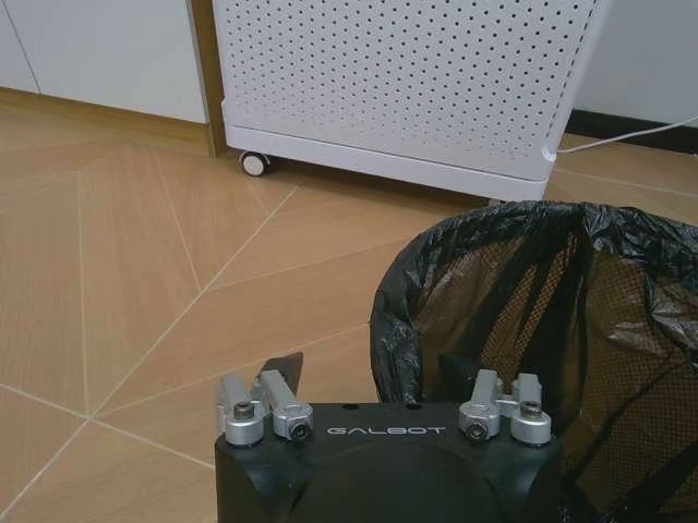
Depth of the spot at pixel x=23, y=315 from the viewer in millimeters?
Answer: about 530 mm
What's the z-distance of the spot at pixel x=40, y=63 from the camera in millimeters?
Answer: about 850 mm
Depth-wise, the spot at pixel x=196, y=375 or the spot at pixel x=324, y=189: which comes first?
Answer: the spot at pixel x=196, y=375
From this vantage point, how far off is the spot at pixel x=47, y=363 in millimeters?
Answer: about 477 mm
How far from the camera would you say the spot at pixel x=312, y=319 is in millimeters?
Answer: about 552 mm
is the spot at pixel x=528, y=122 closer than 400 mm to the camera
Answer: no
